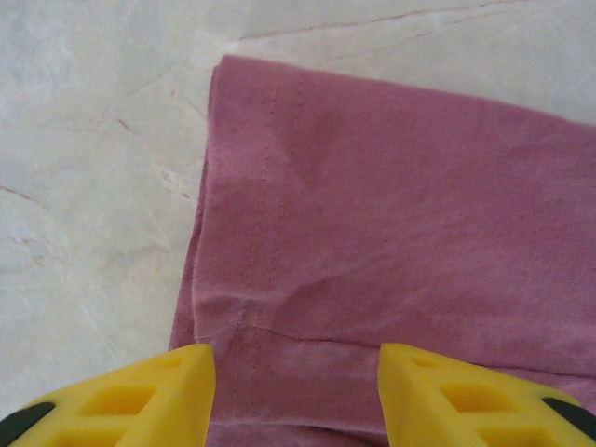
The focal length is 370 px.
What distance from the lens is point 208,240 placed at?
11.0 cm

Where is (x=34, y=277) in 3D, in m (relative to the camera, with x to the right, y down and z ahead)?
(-0.086, 0.018, 0.121)

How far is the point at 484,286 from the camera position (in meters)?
0.11

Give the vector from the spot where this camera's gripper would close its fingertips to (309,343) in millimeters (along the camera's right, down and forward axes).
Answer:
(4, 2, 21)

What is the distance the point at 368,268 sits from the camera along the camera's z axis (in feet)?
0.36

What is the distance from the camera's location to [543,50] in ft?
0.33

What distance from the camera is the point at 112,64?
0.11 m

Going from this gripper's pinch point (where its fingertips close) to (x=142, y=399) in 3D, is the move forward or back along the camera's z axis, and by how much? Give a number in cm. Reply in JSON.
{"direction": "back", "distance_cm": 2.2}

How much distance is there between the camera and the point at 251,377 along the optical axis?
11.5cm

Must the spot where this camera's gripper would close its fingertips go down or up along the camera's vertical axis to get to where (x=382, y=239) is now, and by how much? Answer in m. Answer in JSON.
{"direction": "up", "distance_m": 0.031}

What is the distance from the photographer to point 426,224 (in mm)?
107

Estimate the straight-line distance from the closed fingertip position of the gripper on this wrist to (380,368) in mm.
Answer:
21

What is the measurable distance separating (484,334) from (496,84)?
7.4 centimetres

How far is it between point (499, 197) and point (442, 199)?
0.054 ft

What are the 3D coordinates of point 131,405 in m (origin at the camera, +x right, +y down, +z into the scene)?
(-0.032, 0.036, 0.072)

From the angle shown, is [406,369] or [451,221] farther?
[451,221]

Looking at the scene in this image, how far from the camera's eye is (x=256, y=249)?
0.357ft

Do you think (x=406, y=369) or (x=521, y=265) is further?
(x=521, y=265)

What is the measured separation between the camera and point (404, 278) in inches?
4.30

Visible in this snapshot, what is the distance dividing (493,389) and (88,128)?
124 millimetres

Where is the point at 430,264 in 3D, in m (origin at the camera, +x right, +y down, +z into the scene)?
(0.041, 0.012, 0.108)

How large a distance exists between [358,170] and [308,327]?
50 mm

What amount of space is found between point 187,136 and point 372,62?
0.06 m

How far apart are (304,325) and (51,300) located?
3.35 inches
